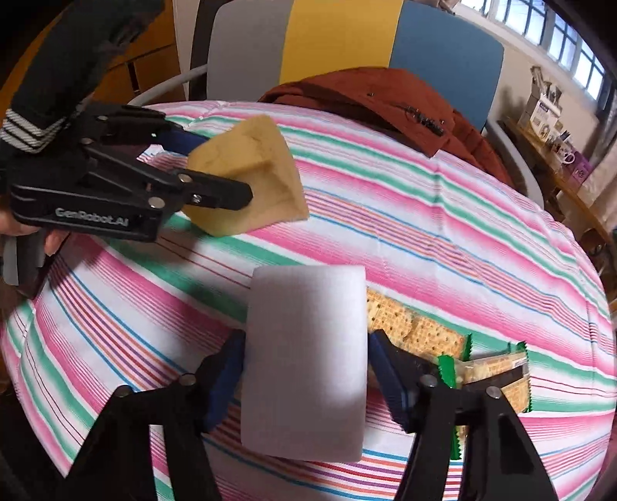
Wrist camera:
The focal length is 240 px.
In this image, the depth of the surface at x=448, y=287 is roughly 6.5 inches.
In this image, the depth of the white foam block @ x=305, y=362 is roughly 3.9 inches.
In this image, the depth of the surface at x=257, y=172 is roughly 4.9 inches.
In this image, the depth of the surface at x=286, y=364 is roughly 4.0 inches.
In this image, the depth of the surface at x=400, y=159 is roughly 9.6 inches.
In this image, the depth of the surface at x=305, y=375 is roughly 3.8 inches.
